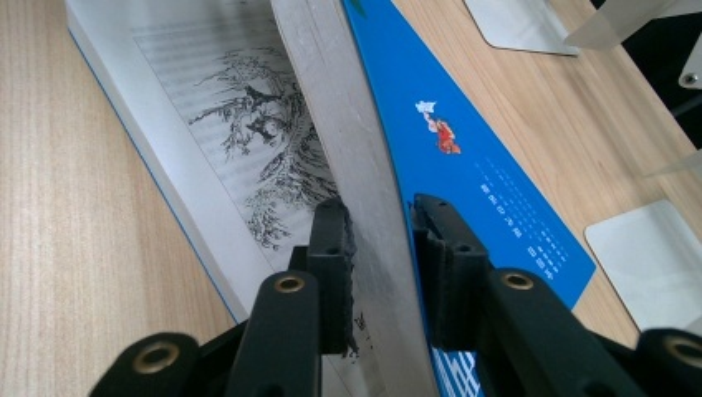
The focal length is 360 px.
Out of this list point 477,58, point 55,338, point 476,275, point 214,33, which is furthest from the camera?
point 477,58

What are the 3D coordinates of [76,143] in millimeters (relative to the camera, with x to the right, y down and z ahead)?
(-115, -23, 150)

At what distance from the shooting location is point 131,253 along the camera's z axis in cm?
14.0

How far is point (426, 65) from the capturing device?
0.212 m

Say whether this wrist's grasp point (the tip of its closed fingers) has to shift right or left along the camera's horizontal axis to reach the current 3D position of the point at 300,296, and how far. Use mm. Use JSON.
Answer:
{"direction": "left", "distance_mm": 18}

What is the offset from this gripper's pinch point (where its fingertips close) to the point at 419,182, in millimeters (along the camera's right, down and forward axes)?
(22, -13, 48)

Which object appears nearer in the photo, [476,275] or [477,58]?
[476,275]

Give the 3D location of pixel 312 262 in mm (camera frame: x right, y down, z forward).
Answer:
(-8, 13, 72)

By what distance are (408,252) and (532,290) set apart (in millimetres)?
27

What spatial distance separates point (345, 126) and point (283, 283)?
0.040 metres

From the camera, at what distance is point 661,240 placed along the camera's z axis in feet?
0.919

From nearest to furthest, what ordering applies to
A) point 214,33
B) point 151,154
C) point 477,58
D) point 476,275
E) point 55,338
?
point 476,275
point 55,338
point 151,154
point 214,33
point 477,58

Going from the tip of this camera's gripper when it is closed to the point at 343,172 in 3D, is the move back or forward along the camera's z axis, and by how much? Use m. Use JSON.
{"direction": "back", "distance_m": 0.022}

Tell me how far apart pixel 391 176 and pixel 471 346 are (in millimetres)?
40

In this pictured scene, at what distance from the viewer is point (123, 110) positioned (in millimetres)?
158

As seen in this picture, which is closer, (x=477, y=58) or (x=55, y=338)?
(x=55, y=338)

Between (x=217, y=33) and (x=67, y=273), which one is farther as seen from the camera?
(x=217, y=33)

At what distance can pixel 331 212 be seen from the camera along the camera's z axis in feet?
0.305

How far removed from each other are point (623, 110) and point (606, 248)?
18.3 cm

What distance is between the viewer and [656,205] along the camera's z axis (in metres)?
0.299

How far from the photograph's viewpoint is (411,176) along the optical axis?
0.159 m

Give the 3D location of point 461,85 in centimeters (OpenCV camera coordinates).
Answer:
(8.3, -8.5, 27.0)

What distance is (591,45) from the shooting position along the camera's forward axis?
331 mm

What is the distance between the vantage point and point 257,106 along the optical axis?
0.594 feet

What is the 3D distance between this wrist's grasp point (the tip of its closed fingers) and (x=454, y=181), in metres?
0.073

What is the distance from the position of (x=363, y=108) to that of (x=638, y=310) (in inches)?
10.23
